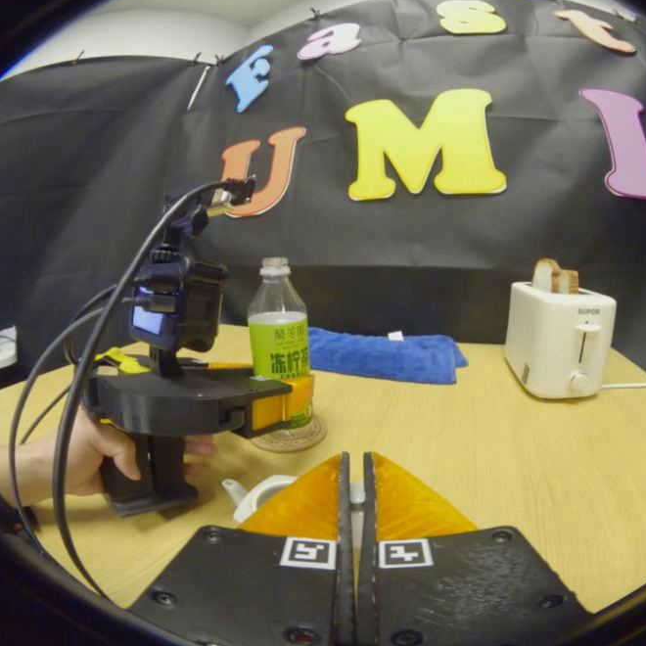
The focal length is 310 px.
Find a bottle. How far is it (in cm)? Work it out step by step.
Location: (278, 311)
Opposite edges: (247, 319), (307, 316)
Size in the image = √((307 − 247)² + (319 − 316)²) = 60 px
Real size ≈ 5.0 cm
Depth = focal length × real size / size in the image = 310 × 5.0 / 60 = 25.8 cm
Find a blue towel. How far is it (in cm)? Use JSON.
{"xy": [418, 360], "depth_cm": 55.2}
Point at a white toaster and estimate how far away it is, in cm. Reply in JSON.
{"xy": [561, 323], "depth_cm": 34.7}
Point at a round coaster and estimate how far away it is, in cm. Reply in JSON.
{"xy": [287, 440], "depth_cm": 30.7}
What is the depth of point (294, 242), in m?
0.77
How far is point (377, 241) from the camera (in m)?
0.68
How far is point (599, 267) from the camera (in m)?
0.47
